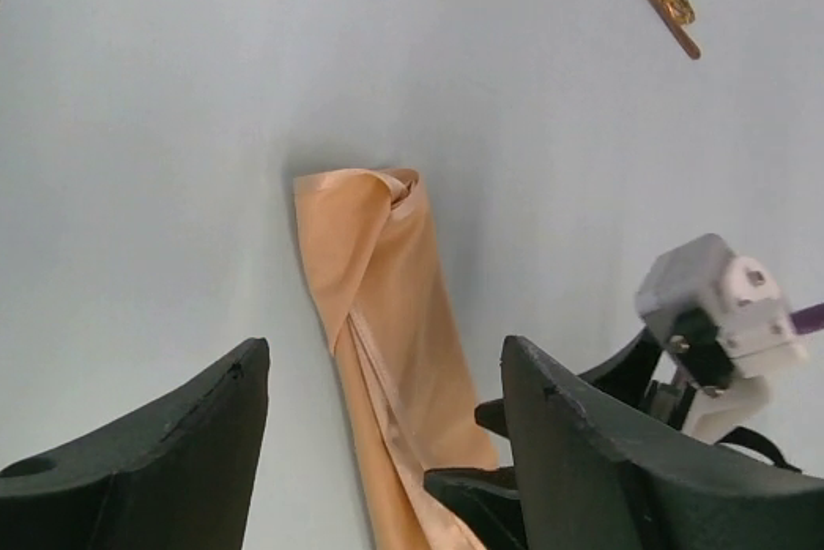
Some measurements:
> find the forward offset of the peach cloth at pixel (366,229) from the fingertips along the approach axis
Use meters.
0.147 meters
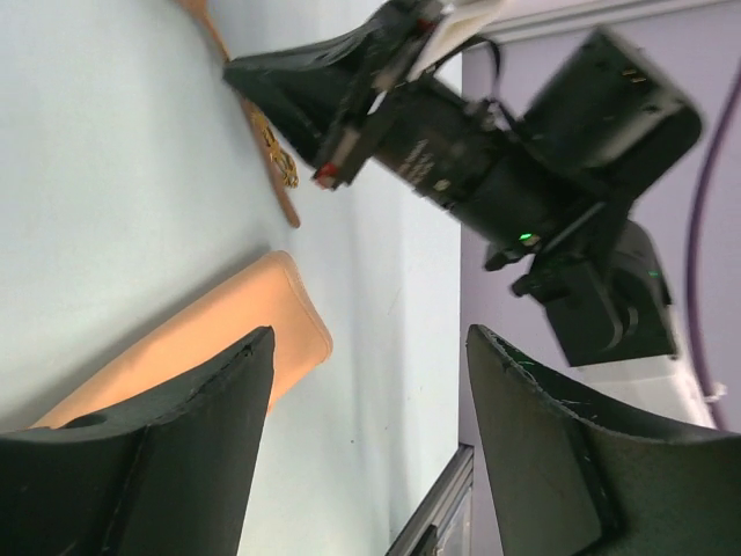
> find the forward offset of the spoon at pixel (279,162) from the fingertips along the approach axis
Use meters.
0.202 meters
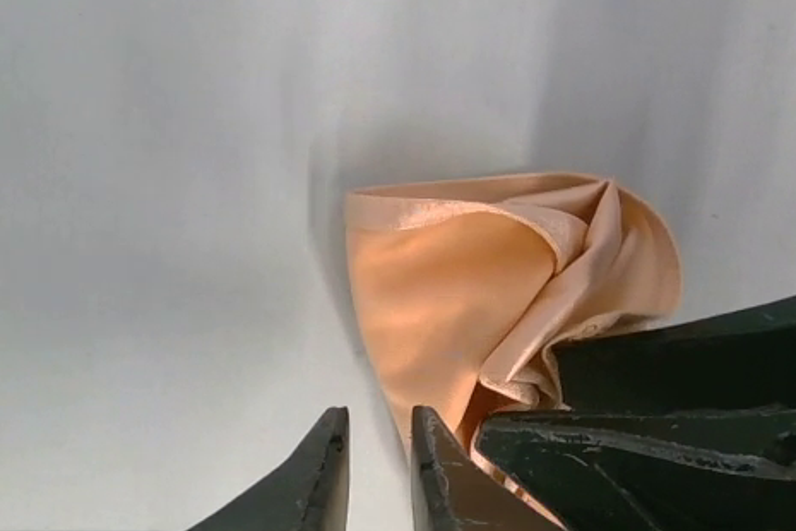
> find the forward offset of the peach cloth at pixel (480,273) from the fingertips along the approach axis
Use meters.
0.041 meters
